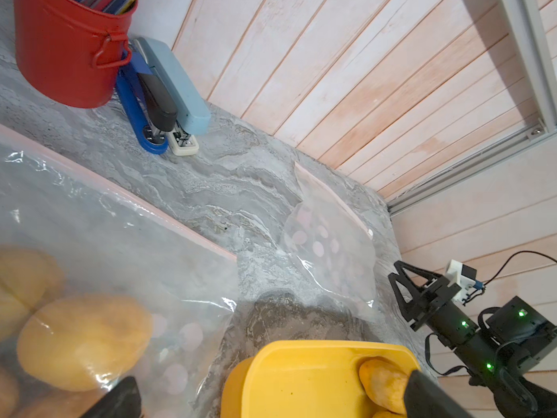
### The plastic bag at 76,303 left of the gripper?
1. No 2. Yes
2. Yes

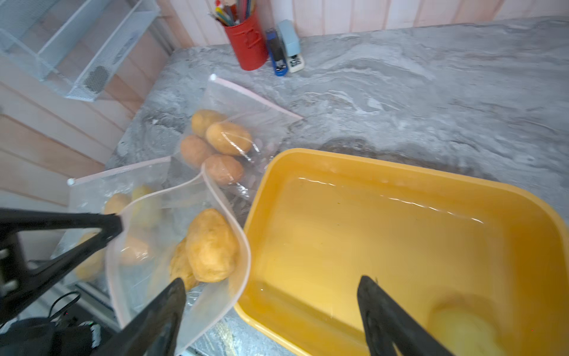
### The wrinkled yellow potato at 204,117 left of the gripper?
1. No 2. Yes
2. Yes

